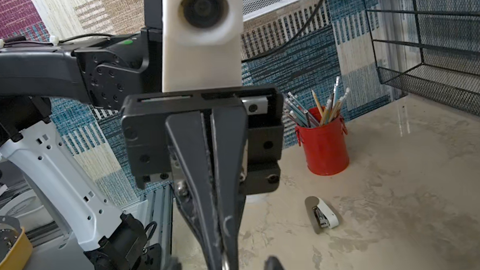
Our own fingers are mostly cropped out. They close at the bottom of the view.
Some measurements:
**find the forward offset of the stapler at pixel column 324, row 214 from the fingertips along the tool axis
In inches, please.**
Counting only the direction the gripper points, the stapler at pixel column 324, row 214 is ahead of the jaw tips by 11.5 in.

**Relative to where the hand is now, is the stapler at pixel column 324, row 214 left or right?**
To line up with the stapler at pixel column 324, row 214, the gripper must shift right.

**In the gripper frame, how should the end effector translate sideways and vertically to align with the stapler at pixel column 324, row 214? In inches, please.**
The in-plane displacement from the gripper axis to the stapler at pixel column 324, row 214 amounts to 7.0 in to the right and 10.9 in down.

